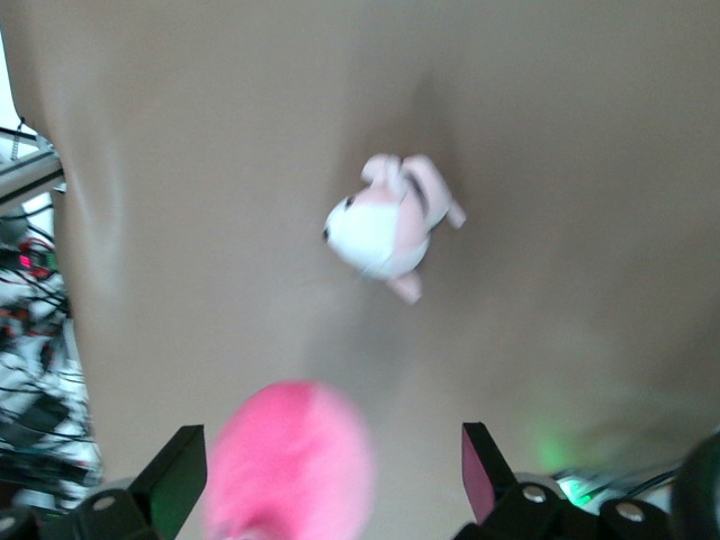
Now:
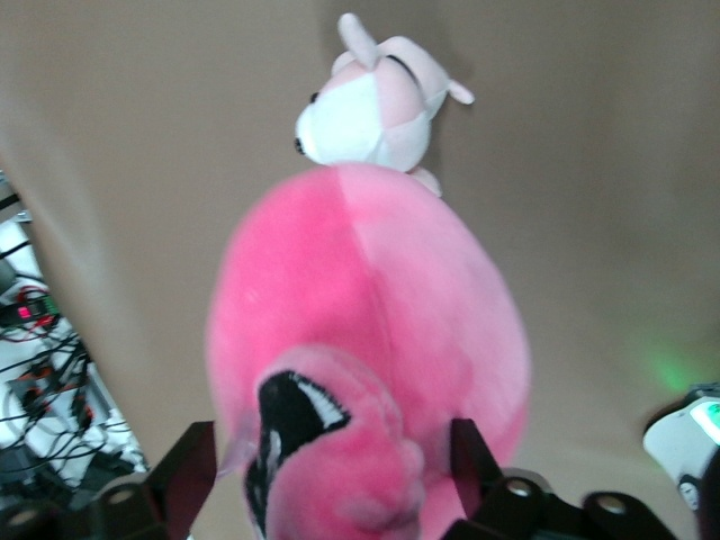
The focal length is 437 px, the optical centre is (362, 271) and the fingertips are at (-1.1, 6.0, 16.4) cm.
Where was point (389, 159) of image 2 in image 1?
[390, 270]
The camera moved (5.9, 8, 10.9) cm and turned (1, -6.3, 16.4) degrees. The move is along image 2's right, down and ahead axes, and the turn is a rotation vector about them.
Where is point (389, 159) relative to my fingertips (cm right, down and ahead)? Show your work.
In image 1: (390, 270)
Lens distortion: small
With the camera's turn undone = (390, 270) rotated by (-1, 6.3, -16.4) degrees = (438, 263)
Parallax in y = 263 - 159 = 104 px
Pixels from centre = 263 - 271 = -8 px
Depth = (focal length * move down - pixels from centre * move ahead) / parallax = (437 * 8 - (-8) * 10.9) / 104 = (3496 - (-87.2)) / 104 = 3583.2 / 104 = 34.5 cm
Right of the camera = (x - centre x) * depth / focal length = (389 - 362) * 34.5 / 437 = 2.1 cm
Down from the camera = (y - centre y) * depth / focal length = (159 - 271) * 34.5 / 437 = -8.8 cm
Offset = (right, down, depth) - fingertips = (2.1, -8.8, 34.5) - (-1.1, 6.0, 16.4) = (3.2, -14.8, 18.1) cm
Would the fingertips close on that exact spot? no
